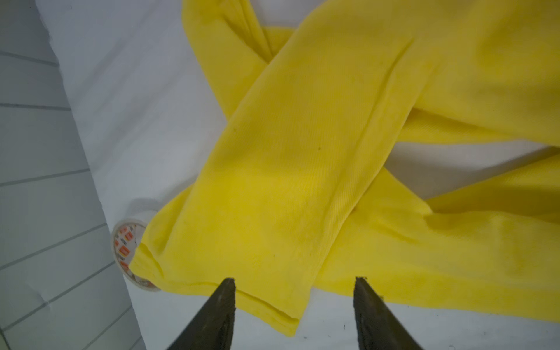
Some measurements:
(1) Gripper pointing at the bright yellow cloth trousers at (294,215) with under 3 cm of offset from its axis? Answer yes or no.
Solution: Yes.
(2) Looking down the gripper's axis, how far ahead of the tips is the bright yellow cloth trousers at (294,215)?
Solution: 0.070 m.
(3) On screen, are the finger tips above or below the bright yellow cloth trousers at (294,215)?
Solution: Below.
